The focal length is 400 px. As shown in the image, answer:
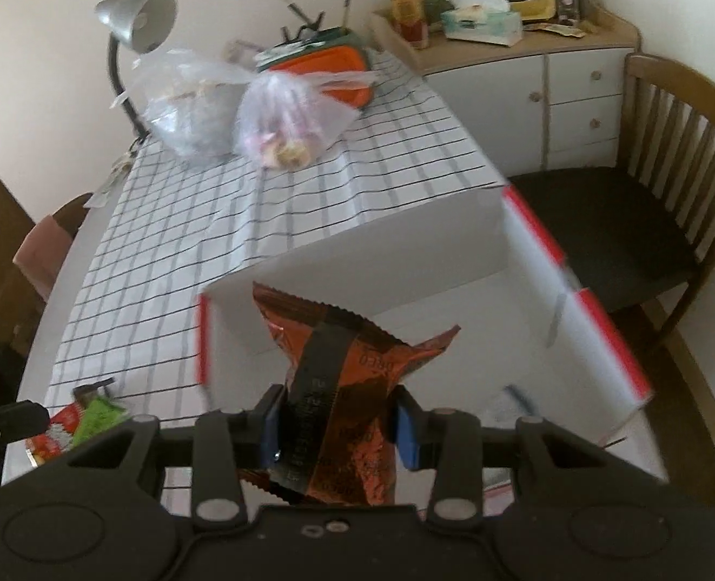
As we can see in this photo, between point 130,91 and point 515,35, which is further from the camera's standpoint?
point 515,35

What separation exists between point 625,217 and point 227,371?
35.63 inches

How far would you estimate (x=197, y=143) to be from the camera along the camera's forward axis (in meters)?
0.665

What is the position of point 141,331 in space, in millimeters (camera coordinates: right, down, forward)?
(-282, 53, 471)

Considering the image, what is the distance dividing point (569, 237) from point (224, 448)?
878 millimetres

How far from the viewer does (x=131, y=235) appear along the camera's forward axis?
63.4 centimetres

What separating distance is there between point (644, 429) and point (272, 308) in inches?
12.47

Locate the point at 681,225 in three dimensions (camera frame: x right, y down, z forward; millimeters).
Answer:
(784, -162, 730)

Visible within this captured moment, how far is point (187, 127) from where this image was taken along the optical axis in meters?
0.635

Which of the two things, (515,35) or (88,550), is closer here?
(88,550)

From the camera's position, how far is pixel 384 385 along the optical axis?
121 mm

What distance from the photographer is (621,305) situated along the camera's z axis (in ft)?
2.217

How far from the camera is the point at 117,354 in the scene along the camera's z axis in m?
0.457

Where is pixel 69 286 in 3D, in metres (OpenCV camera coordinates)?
(-0.526, -0.010, 0.601)

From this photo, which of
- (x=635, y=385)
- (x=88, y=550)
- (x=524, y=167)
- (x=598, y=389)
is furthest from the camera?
(x=524, y=167)

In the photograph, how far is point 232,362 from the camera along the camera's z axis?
0.334 metres

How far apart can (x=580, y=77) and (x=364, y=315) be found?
80.2cm

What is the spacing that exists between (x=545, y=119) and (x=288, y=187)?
0.644m

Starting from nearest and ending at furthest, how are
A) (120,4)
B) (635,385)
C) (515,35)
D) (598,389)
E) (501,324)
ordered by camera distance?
(635,385)
(598,389)
(501,324)
(120,4)
(515,35)

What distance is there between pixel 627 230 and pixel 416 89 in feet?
1.831

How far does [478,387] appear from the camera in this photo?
12.83 inches

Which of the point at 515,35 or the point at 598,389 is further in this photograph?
the point at 515,35

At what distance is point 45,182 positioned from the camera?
98.2cm
